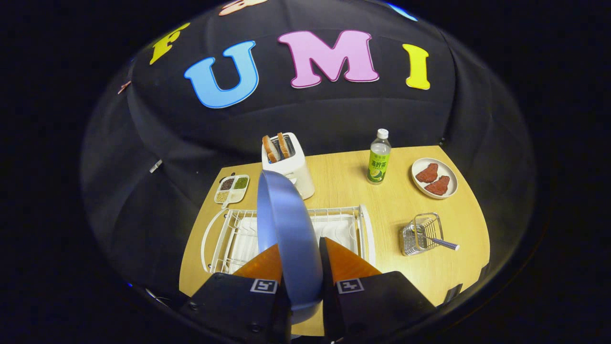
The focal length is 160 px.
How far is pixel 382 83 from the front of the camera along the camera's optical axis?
47.9cm

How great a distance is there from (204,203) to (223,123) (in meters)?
0.416

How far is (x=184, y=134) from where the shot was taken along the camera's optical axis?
0.576m

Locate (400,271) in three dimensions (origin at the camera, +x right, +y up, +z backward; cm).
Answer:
(23.3, -27.2, -27.9)

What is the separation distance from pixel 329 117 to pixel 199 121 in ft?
1.953

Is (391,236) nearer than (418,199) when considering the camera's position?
Yes

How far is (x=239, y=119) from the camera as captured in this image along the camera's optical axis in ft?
1.895

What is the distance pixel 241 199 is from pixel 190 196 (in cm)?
54.3

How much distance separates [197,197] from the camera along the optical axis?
82.9 centimetres

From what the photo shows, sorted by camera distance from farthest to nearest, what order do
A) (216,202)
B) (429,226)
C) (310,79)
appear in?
(216,202)
(310,79)
(429,226)

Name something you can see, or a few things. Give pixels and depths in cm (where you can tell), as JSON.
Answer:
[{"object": "small wire basket", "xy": [423, 234]}, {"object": "white wire dish rack", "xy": [224, 238]}, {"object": "blue plate", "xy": [286, 224]}, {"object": "spoon", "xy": [442, 242]}, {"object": "white toaster", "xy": [289, 165], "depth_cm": 41.0}, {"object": "wooden table", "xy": [343, 186], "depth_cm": 53.1}]

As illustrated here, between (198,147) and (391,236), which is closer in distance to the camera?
(391,236)

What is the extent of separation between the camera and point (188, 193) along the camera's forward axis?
761 mm

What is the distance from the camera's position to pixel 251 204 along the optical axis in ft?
1.750

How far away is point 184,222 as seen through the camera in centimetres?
67.7

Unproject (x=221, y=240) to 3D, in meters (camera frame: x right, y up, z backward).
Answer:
(-0.259, -0.209, -0.371)

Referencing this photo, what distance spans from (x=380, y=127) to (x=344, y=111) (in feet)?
0.678

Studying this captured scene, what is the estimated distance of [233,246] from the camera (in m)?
0.406
